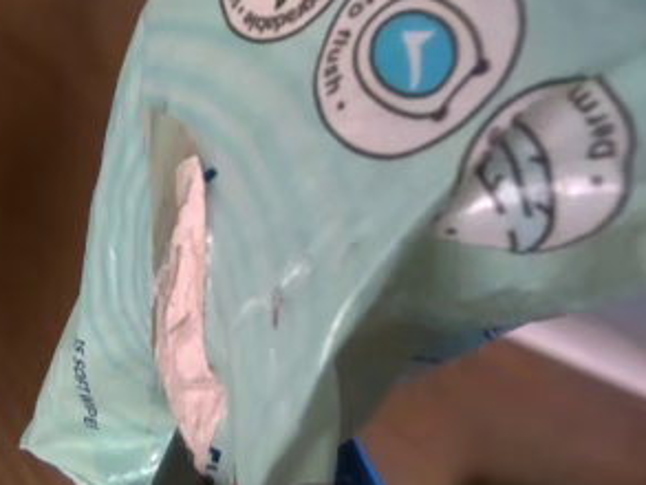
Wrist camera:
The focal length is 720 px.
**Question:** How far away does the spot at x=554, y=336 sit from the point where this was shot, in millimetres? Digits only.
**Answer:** 219

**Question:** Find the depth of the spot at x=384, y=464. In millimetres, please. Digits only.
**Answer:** 233

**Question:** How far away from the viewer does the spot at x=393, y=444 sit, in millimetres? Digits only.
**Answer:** 234

